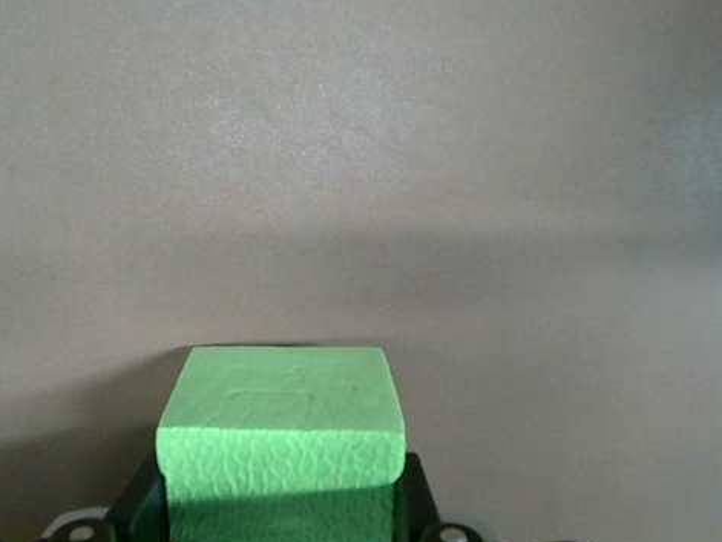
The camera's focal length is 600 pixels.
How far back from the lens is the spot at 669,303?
12 in.
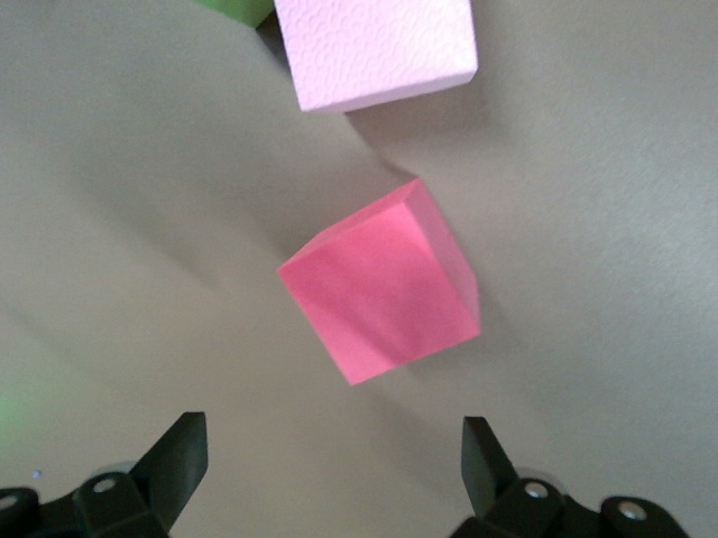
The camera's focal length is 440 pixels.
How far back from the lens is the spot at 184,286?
10 in.
